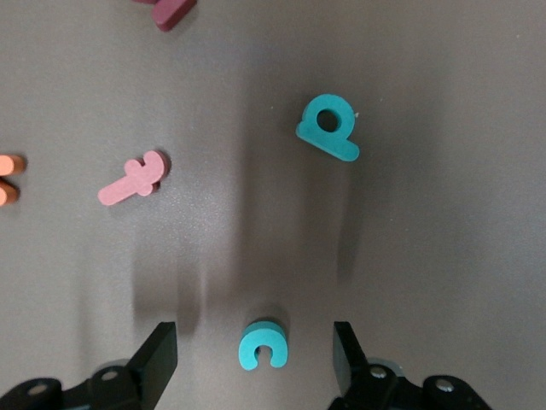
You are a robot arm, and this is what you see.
Question: distance camera the pink letter near (132, 181)
Answer: The camera's distance to the pink letter near (132, 181) comes out to 150 mm.

Question: depth from camera for the surface at (431, 90)
Answer: Relative to the camera, the surface at (431, 90) sits at a depth of 164 mm.

Question: What's the distance from my viewpoint to the surface at (92, 176)?
Answer: Measured from the camera, the surface at (92, 176) is 154 mm away.

Question: Is it more than 65 mm from the camera to the surface at (63, 161)?
Answer: Yes.

Question: Is the surface at (40, 292) less than 200 mm away from where the picture was taken?
Answer: Yes.

